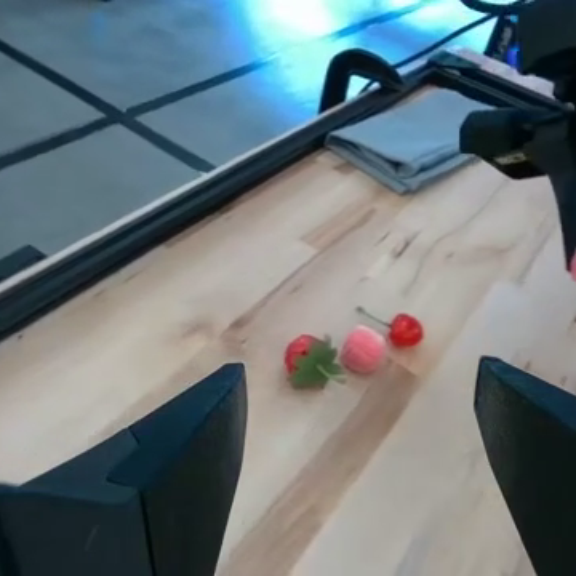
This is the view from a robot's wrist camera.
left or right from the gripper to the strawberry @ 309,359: Left
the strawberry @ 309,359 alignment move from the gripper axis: Left 1 centimetre and down 9 centimetres
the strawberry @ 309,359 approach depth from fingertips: 20 centimetres
